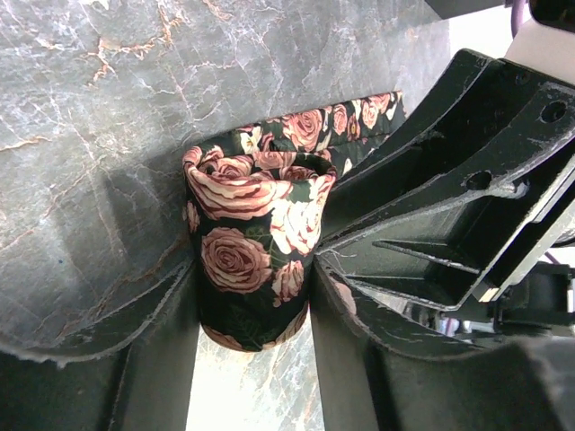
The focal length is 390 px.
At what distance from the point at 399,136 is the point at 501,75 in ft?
0.16

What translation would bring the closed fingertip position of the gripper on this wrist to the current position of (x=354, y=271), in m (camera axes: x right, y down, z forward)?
(0.042, 0.006, 0.024)

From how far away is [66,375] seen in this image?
4.3 centimetres

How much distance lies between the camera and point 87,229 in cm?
11.2

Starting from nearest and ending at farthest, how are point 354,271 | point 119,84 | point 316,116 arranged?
point 119,84
point 354,271
point 316,116

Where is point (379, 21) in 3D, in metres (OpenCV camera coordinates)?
(0.078, -0.165, 0.336)

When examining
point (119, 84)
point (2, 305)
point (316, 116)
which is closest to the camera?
point (2, 305)

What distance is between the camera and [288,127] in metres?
0.20

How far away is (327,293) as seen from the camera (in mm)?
104

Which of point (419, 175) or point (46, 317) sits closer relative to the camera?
point (46, 317)

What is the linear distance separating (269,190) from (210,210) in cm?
1.9

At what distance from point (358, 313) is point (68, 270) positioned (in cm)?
8.1

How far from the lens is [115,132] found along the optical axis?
12.0cm

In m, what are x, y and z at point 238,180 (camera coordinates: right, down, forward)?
(-0.014, -0.010, 0.110)

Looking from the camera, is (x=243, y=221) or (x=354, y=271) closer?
(x=243, y=221)

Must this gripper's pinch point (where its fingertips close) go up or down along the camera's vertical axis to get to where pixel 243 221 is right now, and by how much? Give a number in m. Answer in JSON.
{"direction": "up", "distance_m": 0.017}

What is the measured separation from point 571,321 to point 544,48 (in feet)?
1.14

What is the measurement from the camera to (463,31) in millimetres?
647

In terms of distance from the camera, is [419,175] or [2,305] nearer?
[2,305]

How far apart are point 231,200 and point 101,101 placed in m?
0.05

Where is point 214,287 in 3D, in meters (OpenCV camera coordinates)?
(-0.024, 0.024, 0.127)

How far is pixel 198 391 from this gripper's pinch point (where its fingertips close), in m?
0.06

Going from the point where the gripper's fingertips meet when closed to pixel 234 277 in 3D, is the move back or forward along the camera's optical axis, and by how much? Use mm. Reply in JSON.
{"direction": "back", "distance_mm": 27}

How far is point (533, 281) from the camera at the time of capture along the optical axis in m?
0.44

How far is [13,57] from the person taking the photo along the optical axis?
0.308 ft

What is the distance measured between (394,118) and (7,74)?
31.3 cm

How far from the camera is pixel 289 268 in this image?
12.4 cm
